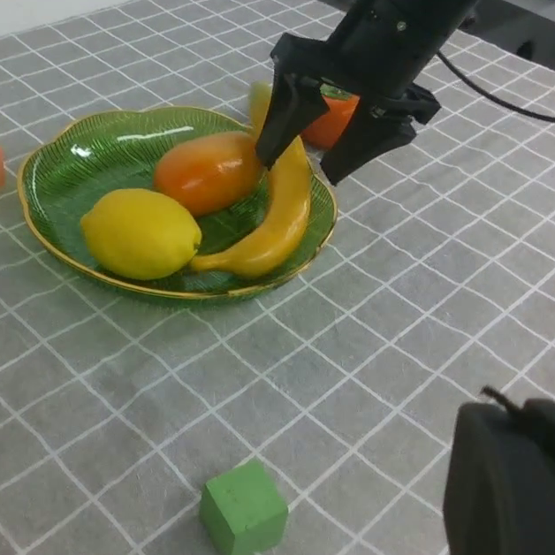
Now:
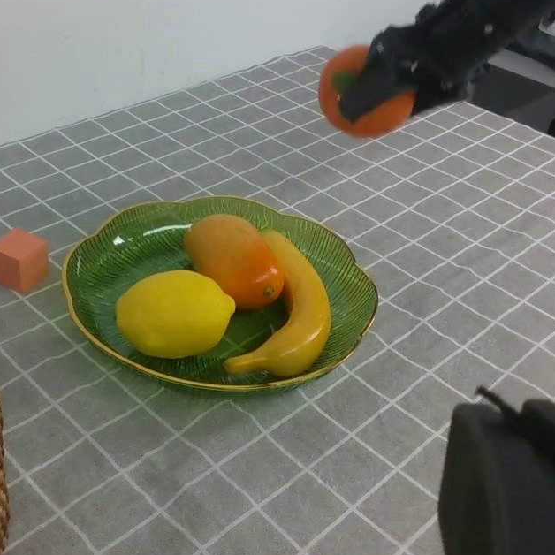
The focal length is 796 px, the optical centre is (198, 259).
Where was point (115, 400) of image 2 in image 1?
[72, 308]
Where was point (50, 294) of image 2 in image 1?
[6, 203]
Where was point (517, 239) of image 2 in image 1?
[477, 157]
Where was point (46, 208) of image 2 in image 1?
[2, 115]
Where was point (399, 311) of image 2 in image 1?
[358, 226]
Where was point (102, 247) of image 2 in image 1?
[59, 155]
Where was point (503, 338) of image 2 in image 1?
[458, 253]
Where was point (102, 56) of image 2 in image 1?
out of view
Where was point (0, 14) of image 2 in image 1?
out of view
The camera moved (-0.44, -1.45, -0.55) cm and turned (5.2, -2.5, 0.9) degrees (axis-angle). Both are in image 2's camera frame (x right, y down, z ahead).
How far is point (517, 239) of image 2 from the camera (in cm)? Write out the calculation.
Same point in image 1: (477, 157)
Lens distortion: small
Corrected for the turn = (477, 157) rotated by (-5.2, 2.5, -0.9) degrees = (513, 224)
Shift in y = 224 − 239 = -15 px
Pixels from centre = 224 − 259 = -35 px
Depth = (focal length × move down − pixels from centre × move ahead) / shift = (796 × (-1.45) − (-35) × (-0.55)) / (-15) = (-1154.2 − 19.25) / (-15) = -1173.45 / (-15) = 78.2 cm
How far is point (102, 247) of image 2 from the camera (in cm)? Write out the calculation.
Same point in image 1: (59, 155)
Lens distortion: small
Corrected for the turn = (59, 155) rotated by (-5.2, 2.5, -0.9) degrees = (94, 230)
Shift in y = 230 − 247 = -17 px
Pixels from centre = 230 − 259 = -29 px
Depth = (focal length × move down − pixels from centre × move ahead) / shift = (796 × (-1.45) − (-29) × (-0.55)) / (-17) = (-1154.2 − 15.95) / (-17) = -1170.15 / (-17) = 68.8 cm
